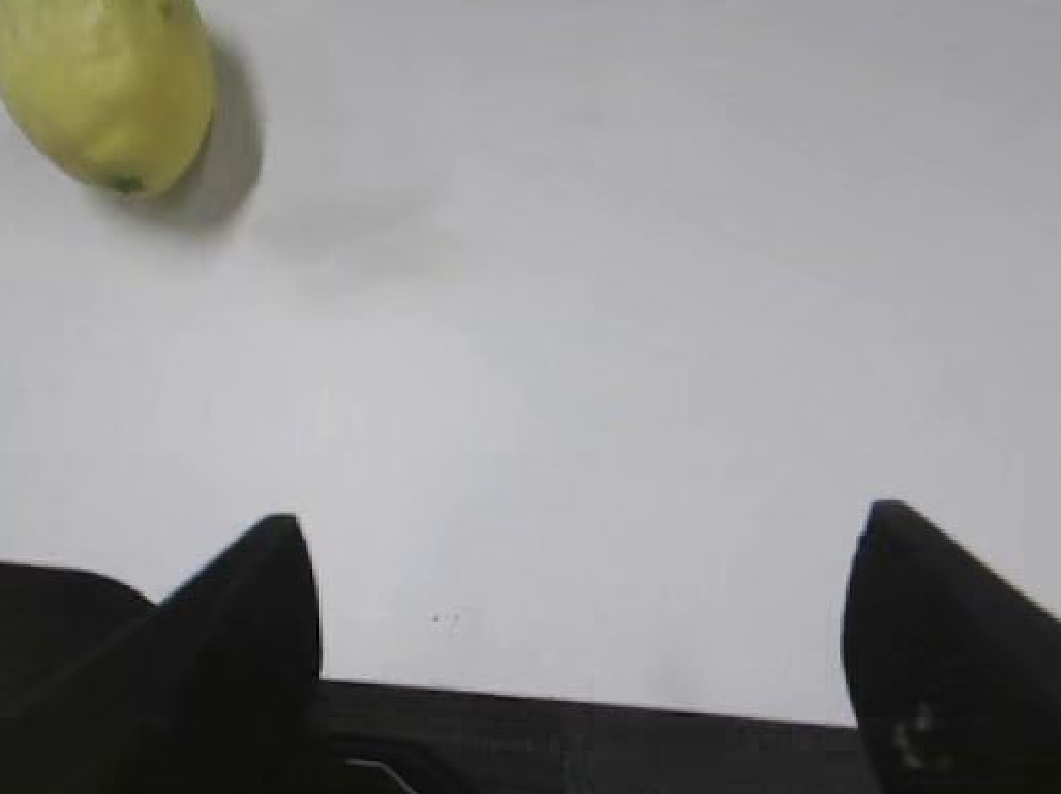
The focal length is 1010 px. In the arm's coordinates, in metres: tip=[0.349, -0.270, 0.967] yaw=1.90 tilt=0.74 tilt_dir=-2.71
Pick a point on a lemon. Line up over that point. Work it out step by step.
Lemon: at (104, 58)
Where the gripper would land: (638, 662)
Offset right in the image ≈ -0.156 m
Offset up in the image ≈ 0.178 m
Image right, in the arm's axes = (cos(yaw), sin(yaw)) = (cos(1.90), sin(1.90)) = (-0.323, 0.946)
Image up, in the arm's axes = (-sin(yaw), cos(yaw)) = (-0.946, -0.323)
Move = offset right * image right + offset up * image up = -0.156 * (-0.323, 0.946) + 0.178 * (-0.946, -0.323) = (-0.118, -0.205) m
Goal = tip + move = (0.349, -0.270) + (-0.118, -0.205) = (0.231, -0.475) m
Length of the move = sqrt((-0.118)^2 + (-0.205)^2) = 0.237 m
Lined up to begin with (within 0.02 m)? 0.237 >= 0.02, so no
